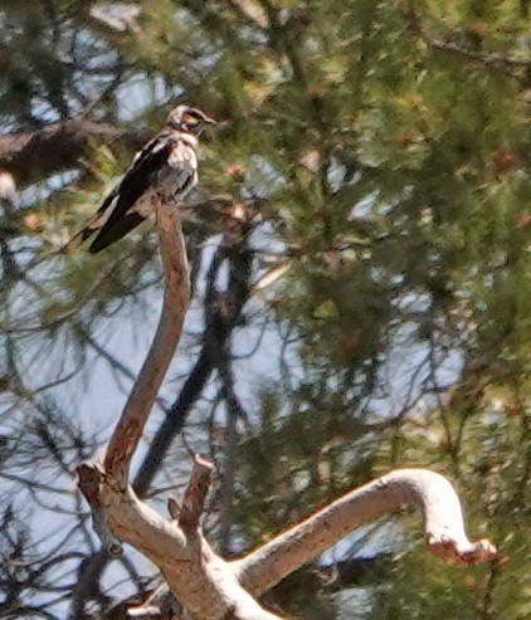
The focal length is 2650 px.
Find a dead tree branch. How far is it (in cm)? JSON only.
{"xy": [363, 512], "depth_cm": 221.9}
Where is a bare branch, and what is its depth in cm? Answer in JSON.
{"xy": [155, 354], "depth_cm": 218.1}
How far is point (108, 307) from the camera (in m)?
2.917
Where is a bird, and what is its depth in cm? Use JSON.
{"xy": [149, 180], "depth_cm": 241.1}
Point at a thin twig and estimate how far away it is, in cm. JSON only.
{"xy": [195, 494], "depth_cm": 219.0}
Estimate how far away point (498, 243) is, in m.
2.541
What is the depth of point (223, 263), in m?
2.952
